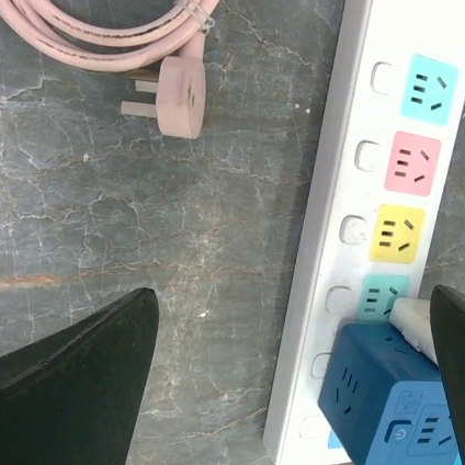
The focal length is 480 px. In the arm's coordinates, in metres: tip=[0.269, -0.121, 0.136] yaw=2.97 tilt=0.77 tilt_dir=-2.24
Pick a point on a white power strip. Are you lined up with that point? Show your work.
White power strip: at (411, 14)
Spot straight below the gripper: (198, 228)
Offset right in the image ≈ 0.112 m
Offset up in the image ≈ 0.112 m
Image right, in the arm's axes = (cos(yaw), sin(yaw)) = (cos(2.97), sin(2.97)) = (-0.985, 0.171)
Image up, in the arm's axes = (-sin(yaw), cos(yaw)) = (-0.171, -0.985)
Move = offset right * image right + offset up * image up = 0.112 * (-0.985, 0.171) + 0.112 * (-0.171, -0.985) = (-0.129, -0.091) m
Target = tip + move = (0.269, -0.121) + (-0.129, -0.091) = (0.140, -0.212) m
Distance to move = sqrt((-0.129)^2 + (-0.091)^2) = 0.158 m
Lined up (within 0.02 m)? 0.158 >= 0.02, so no
